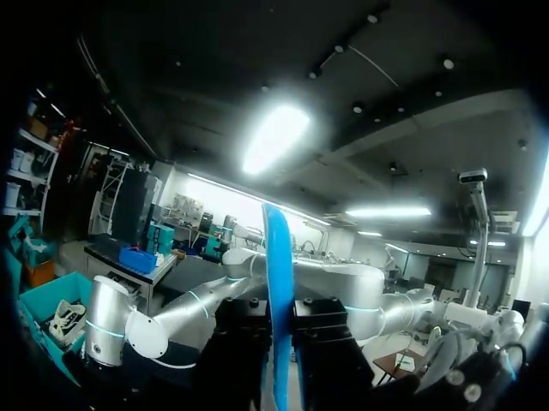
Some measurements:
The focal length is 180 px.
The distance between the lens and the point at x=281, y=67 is 3.9 ft.
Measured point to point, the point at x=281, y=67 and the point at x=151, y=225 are 6.1 ft apart.
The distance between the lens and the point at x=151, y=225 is 4.6 ft.
